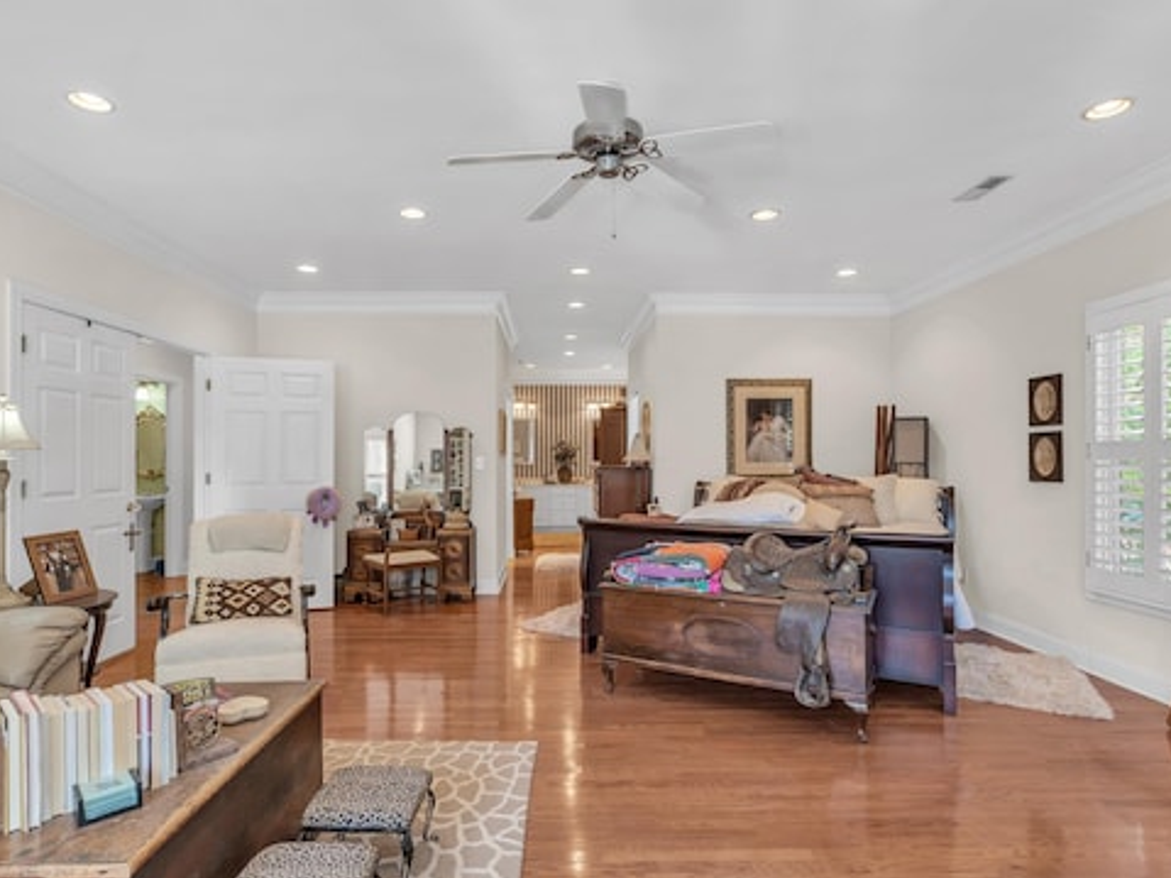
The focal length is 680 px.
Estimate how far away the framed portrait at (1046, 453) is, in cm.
449.2
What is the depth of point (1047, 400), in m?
4.50
